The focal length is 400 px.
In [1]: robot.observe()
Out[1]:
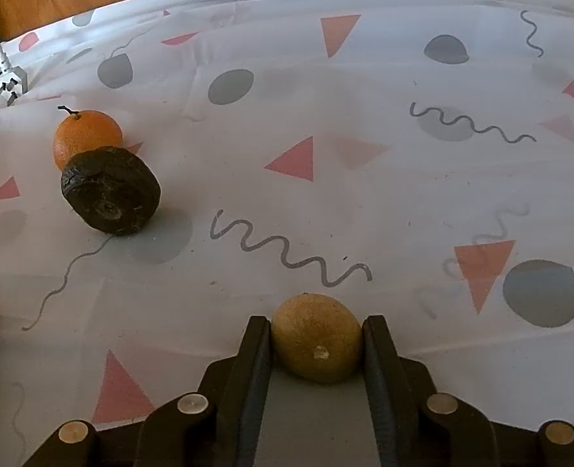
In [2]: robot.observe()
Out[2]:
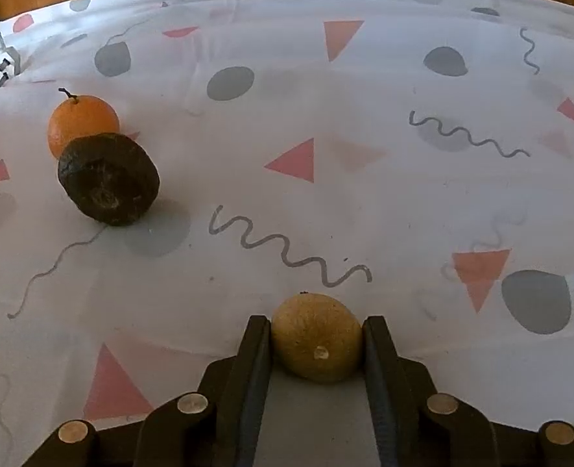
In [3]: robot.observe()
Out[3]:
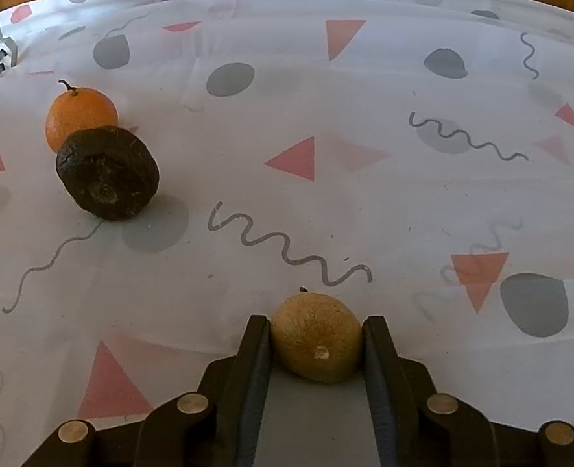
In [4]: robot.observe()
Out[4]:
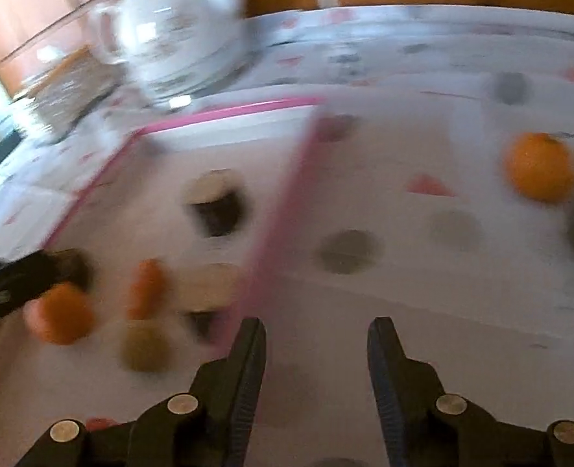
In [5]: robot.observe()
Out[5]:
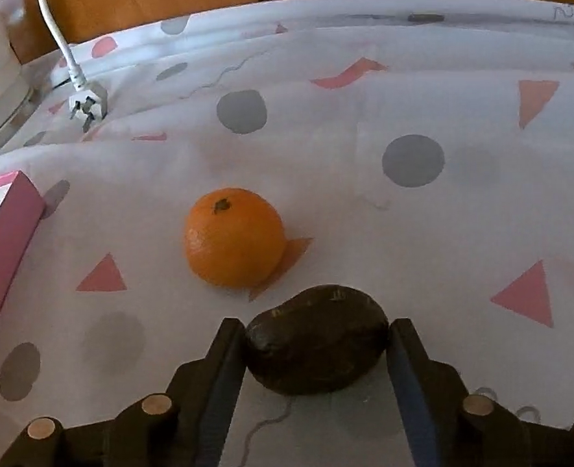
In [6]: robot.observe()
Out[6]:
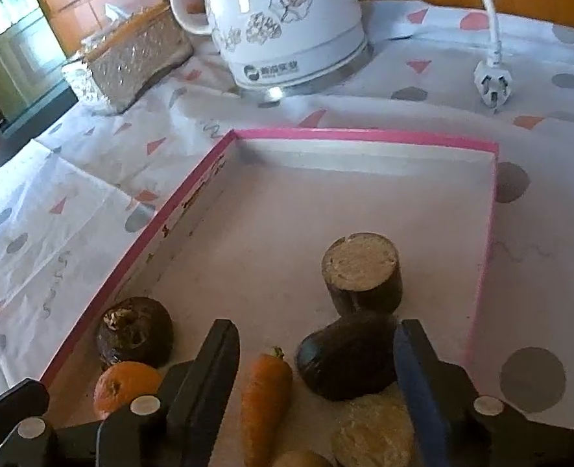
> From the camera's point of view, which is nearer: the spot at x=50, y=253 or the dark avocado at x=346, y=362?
The dark avocado at x=346, y=362.
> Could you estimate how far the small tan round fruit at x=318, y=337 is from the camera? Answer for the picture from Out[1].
10.7 centimeters.
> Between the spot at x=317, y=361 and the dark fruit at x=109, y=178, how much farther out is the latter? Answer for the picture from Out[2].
3.7 centimeters.
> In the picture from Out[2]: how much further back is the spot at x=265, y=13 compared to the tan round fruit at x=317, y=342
18.9 centimeters.
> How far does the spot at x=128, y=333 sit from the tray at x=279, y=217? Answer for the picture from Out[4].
9.7 centimeters.
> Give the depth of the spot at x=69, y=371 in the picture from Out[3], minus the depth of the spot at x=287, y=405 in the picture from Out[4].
-4.4 centimeters.
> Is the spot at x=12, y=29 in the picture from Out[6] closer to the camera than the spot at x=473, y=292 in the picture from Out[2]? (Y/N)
N.
